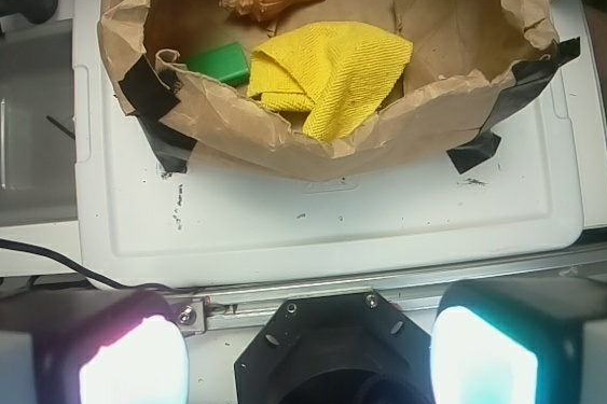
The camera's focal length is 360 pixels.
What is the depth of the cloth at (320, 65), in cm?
26.8
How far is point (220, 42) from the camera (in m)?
0.289
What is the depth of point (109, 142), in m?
0.288
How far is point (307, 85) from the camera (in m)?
0.256
